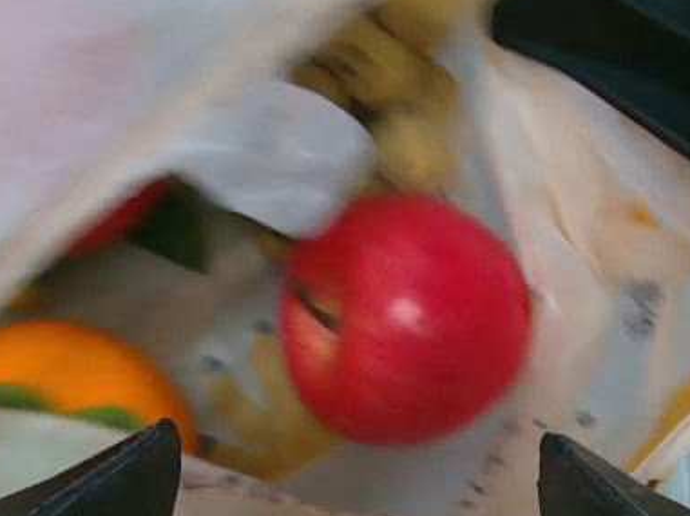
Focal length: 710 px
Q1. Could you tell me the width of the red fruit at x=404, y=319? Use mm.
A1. 77 mm

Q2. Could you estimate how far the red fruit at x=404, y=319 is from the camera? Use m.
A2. 0.198 m

